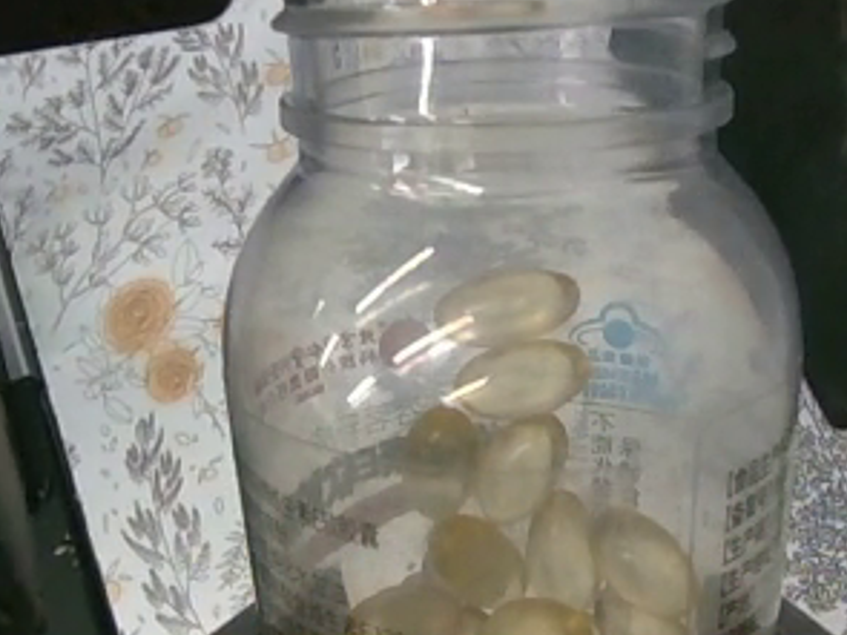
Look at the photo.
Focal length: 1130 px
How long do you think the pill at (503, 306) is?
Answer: 0.011 meters
